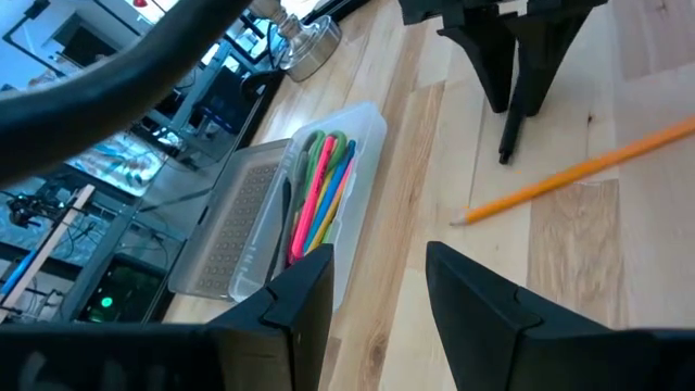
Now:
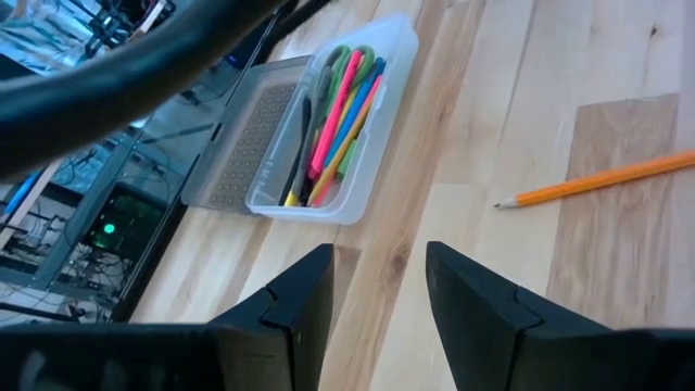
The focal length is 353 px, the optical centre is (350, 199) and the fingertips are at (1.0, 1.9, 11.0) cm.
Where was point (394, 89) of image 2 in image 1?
[364, 175]
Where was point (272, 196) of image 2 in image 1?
[255, 281]
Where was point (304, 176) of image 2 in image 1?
[285, 261]
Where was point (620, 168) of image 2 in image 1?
[576, 255]
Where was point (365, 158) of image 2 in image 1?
[339, 245]
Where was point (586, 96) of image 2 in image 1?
[539, 180]
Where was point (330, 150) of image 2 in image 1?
[309, 234]
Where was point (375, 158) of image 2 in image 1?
[350, 245]
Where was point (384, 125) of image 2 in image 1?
[358, 209]
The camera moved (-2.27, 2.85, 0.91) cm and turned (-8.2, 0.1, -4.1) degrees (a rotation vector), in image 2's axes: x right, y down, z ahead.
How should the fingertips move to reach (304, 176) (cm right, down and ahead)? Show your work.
Match in image 1: (285, 261)
Lens distortion: small
Corrected for the turn = (285, 261) rotated by (8.2, -0.1, 4.1) degrees = (283, 205)
Shift in y = 205 − 176 = 29 px
Pixels from centre = 205 − 199 = 6 px
Depth = (focal length × move down − pixels from centre × move ahead) / shift = (353 × 2.85 − 6 × 0.91) / 29 = (1006.05 − 5.46) / 29 = 1000.59 / 29 = 34.5 cm
Right of the camera = (x − centre x) × depth / focal length = (304 − 350) × 34.5 / 353 = -4.5 cm
Down from the camera = (y − centre y) × depth / focal length = (176 − 199) × 34.5 / 353 = -2.2 cm
From the fingertips = (right, down, depth) − fingertips = (-4.5, -2.2, 34.5) − (1.0, 1.9, 11.0) = (-5.5, -4.1, 23.5) cm
Would closing now pinch that exact spot? no
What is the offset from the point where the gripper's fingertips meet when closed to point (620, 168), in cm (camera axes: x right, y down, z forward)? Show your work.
Match in image 1: (576, 255)
Lens distortion: small
Corrected for the turn = (576, 255) rotated by (8.2, -0.1, 4.1) degrees = (569, 220)
Shift in y = 220 − 168 = 52 px
Pixels from centre = 220 − 199 = 21 px
Depth = (focal length × move down − pixels from centre × move ahead) / shift = (353 × 2.85 − 21 × 0.91) / 52 = (1006.05 − 19.11) / 52 = 986.94 / 52 = 19.0 cm
Right of the camera ≈ 14.7 cm
Down from the camera ≈ -1.7 cm
From the fingertips = (right, down, depth) − fingertips = (14.7, -1.7, 19.0) − (1.0, 1.9, 11.0) = (13.7, -3.6, 8.0) cm
Would closing now pinch that exact spot? no
